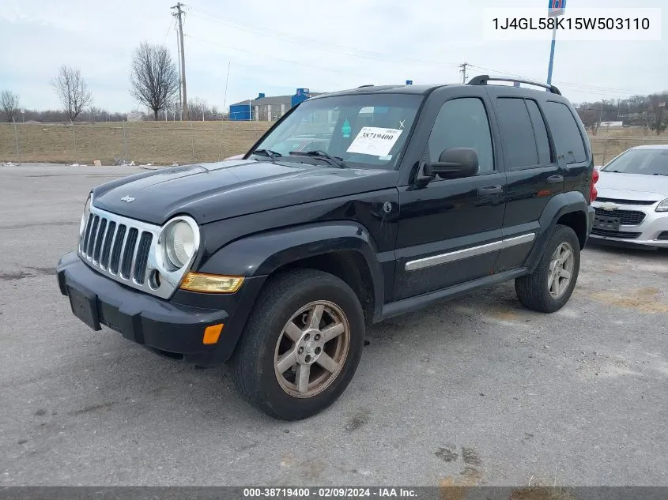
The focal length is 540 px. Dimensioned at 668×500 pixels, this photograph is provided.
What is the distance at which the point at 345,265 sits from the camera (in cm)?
329

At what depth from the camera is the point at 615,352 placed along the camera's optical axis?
4.21 metres

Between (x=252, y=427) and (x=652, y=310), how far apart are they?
4.21m

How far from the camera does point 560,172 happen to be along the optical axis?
15.6 feet

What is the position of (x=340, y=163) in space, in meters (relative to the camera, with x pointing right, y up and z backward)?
(0.04, 0.58, -3.67)

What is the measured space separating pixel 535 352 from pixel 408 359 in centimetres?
102

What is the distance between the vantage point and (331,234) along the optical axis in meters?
3.00

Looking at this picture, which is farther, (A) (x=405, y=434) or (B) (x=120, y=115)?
(B) (x=120, y=115)

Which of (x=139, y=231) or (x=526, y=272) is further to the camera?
(x=526, y=272)

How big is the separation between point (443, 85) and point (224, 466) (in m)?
2.91

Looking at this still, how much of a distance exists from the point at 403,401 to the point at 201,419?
1.22 m

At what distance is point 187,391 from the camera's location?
11.2 ft

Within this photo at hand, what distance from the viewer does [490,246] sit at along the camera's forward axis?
4102 millimetres

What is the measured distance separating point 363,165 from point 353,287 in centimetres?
83

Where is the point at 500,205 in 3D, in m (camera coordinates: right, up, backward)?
(1.26, 0.34, -4.11)

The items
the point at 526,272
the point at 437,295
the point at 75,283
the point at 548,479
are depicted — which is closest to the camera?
the point at 548,479

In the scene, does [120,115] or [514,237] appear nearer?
[514,237]

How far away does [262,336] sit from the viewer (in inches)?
110

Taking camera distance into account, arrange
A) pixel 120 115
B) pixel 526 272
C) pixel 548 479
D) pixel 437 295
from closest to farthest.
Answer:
pixel 548 479 → pixel 437 295 → pixel 526 272 → pixel 120 115

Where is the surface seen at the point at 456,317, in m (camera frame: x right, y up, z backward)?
(1.10, -0.61, -4.87)

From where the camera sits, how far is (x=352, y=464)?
2723 mm

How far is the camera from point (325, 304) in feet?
10.0

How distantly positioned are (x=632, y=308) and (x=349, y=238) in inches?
145
